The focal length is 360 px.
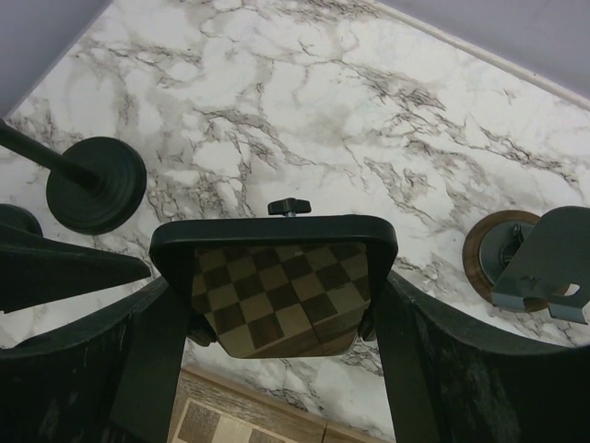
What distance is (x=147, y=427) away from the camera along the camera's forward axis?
0.335 feet

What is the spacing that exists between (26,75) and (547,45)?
0.619m

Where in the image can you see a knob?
(289, 206)

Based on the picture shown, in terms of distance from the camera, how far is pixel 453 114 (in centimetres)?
37.6

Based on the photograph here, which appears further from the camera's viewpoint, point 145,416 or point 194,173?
point 194,173

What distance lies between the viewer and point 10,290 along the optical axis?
0.159m

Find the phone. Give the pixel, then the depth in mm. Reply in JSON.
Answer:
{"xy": [279, 295], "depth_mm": 128}

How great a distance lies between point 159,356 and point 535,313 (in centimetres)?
33.2

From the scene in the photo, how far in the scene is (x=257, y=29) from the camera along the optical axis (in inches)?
17.06

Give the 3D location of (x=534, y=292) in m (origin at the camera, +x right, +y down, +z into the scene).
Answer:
(0.185, 0.054, 0.280)

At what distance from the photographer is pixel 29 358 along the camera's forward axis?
2.42 inches

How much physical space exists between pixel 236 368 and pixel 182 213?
0.168m

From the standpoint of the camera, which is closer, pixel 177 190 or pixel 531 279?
pixel 531 279

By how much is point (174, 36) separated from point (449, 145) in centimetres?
35.3

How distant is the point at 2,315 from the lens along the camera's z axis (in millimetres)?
383

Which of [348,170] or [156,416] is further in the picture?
[348,170]

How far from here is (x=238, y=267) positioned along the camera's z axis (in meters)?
0.108

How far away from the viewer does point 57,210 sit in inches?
15.31

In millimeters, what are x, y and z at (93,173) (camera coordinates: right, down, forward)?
(-219, -53, 386)
